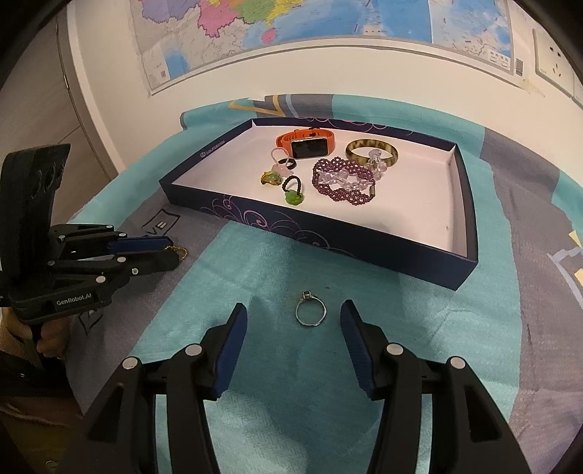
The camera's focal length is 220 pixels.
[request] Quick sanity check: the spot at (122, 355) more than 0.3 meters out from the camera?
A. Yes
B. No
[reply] B
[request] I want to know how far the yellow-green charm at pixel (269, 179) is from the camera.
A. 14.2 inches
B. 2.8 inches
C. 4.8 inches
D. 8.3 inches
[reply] D
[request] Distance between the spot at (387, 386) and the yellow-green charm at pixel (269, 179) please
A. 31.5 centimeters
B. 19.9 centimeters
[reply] B
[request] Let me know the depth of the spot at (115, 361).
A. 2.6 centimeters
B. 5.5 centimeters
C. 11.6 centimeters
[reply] C
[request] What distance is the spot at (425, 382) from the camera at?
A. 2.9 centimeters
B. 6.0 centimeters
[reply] B
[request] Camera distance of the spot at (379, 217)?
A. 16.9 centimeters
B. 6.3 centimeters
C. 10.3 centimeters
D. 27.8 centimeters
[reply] A
